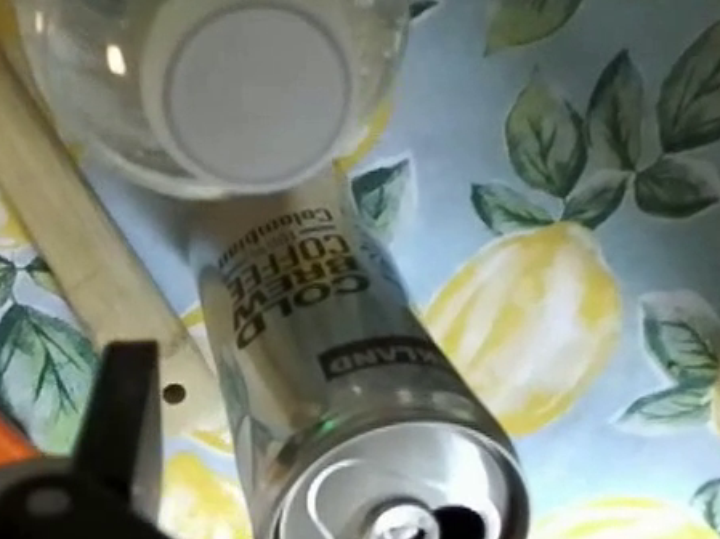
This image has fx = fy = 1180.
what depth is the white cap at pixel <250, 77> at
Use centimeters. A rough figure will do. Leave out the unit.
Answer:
15
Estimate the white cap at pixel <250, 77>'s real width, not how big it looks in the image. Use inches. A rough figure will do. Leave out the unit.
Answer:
1
